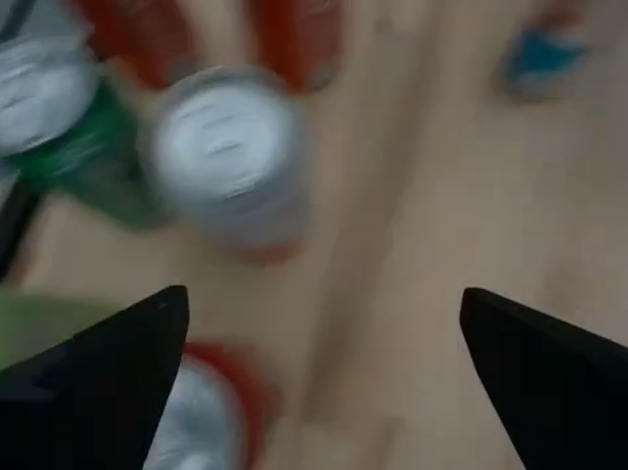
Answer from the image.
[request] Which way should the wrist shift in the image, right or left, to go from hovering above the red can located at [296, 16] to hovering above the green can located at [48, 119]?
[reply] Left.
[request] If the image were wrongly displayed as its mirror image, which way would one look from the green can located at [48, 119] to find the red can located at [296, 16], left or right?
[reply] Left.
